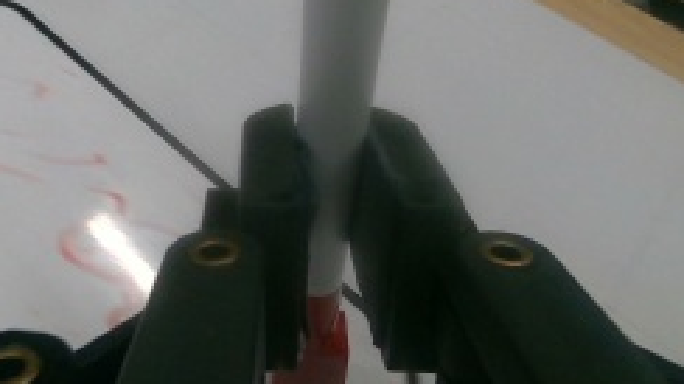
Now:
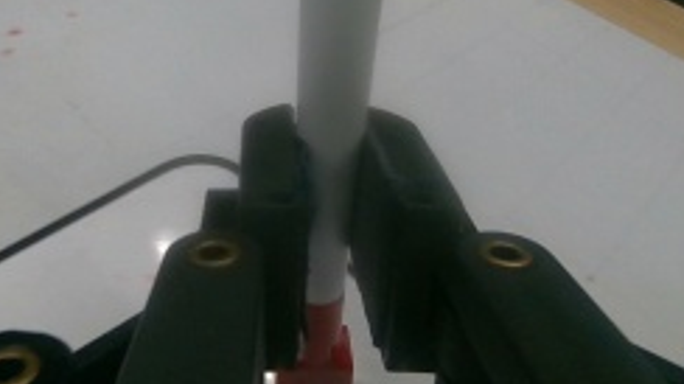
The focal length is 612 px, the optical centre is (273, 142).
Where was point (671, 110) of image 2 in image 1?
out of view
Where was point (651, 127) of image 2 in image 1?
[404, 1]
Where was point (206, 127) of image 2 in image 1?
out of view
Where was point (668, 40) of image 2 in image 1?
out of view
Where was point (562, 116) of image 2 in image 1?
out of view
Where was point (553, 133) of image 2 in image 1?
hidden
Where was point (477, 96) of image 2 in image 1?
out of view
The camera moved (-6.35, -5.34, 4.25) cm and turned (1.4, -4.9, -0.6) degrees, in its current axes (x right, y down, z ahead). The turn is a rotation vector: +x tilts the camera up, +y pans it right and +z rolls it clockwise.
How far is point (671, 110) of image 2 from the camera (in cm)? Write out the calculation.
Same point in image 1: out of view, so can't triangulate
Depth ≈ 25.0 cm
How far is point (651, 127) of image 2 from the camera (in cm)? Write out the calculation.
Same point in image 1: (404, 1)
Lens distortion: small
Without the rotation = (404, 1) rotated by (-1.4, 4.9, 0.6) degrees = (460, 15)
Disparity in x = 460 - 651 = -191 px
Pixels from centre = 460 - 273 = 187 px
Depth = (focal length * move right - pixels from centre * move ahead) / disparity = (612 * (-6.35) - 187 * 4.25) / (-191) = (-3886.2 - 794.75) / (-191) = -4680.95 / (-191) = 24.5 cm
